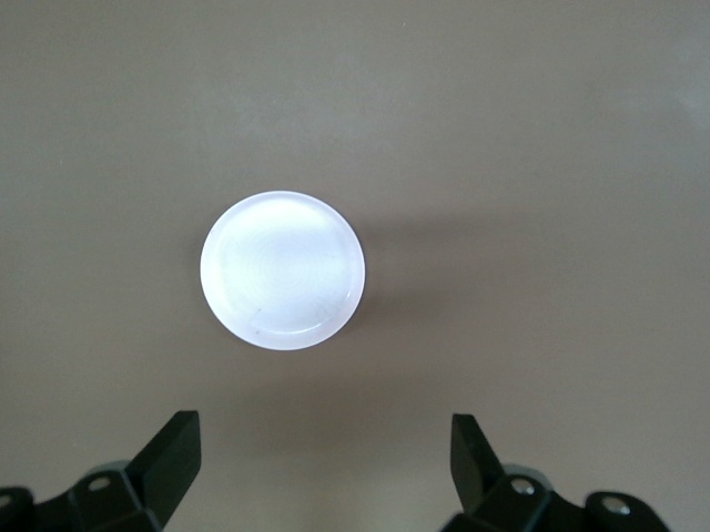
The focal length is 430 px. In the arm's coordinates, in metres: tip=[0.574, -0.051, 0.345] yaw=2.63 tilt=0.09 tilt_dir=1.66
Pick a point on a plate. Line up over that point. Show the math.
Plate: at (282, 265)
Spot straight below the gripper: (330, 262)
Gap right in the picture ≈ -0.056 m
Gap up in the picture ≈ -0.003 m
Picture right, in the arm's axes = (cos(yaw), sin(yaw)) = (cos(2.63), sin(2.63)) = (-0.872, 0.490)
Picture up, in the arm's axes = (-sin(yaw), cos(yaw)) = (-0.490, -0.872)
Move = gap right * picture right + gap up * picture up = -0.056 * (-0.872, 0.490) + (-0.003) * (-0.490, -0.872) = (0.050, -0.025) m
Goal = tip + move = (0.574, -0.051) + (0.050, -0.025) = (0.624, -0.076) m
Length of the move = sqrt(0.050^2 + (-0.025)^2) = 0.056 m
Lined up to begin with (within 0.02 m)? 0.056 >= 0.02, so no
